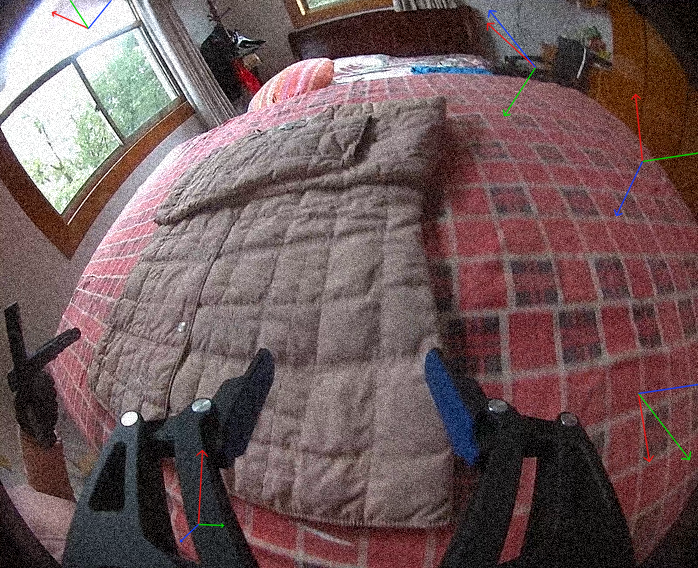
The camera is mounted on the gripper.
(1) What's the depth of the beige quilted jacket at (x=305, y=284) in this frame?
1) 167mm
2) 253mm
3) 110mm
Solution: 2) 253mm
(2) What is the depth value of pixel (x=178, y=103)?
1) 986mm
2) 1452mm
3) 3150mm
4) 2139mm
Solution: 2) 1452mm
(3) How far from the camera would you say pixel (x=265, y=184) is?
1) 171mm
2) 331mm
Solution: 2) 331mm
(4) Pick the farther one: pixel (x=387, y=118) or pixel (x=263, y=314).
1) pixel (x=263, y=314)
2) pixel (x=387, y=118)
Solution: 2) pixel (x=387, y=118)
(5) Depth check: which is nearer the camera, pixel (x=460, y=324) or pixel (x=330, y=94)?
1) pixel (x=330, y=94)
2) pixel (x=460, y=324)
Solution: 2) pixel (x=460, y=324)
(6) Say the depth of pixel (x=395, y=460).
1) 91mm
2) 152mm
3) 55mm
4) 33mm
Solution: 2) 152mm
